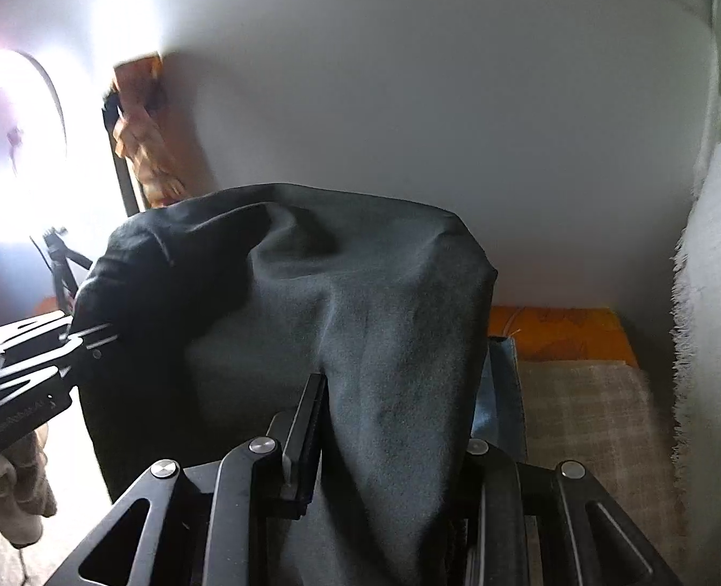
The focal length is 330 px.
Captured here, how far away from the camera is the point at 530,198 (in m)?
0.271

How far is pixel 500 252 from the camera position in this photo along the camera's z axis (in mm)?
314

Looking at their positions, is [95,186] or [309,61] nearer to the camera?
[309,61]

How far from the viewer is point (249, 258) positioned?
0.541 ft

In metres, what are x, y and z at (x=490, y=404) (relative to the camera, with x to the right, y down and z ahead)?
(0.092, 0.079, 0.213)

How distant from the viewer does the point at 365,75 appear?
0.738 ft

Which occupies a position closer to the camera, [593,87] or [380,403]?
[380,403]

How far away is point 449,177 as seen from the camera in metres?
0.273

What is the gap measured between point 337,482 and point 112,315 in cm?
14.5

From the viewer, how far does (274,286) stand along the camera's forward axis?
0.152m

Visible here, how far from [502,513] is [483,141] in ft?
0.891

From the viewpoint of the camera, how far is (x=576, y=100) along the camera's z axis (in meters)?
0.203

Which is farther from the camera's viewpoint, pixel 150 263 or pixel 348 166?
pixel 348 166

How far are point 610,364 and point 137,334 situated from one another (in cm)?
40.3

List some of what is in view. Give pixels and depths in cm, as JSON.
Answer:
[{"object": "pale checked woven bedcover", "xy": [591, 417], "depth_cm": 23.0}]

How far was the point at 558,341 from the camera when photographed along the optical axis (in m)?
0.309

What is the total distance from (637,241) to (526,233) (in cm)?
14.5

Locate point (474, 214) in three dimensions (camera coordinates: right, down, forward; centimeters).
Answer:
(10.7, -7.3, 29.2)
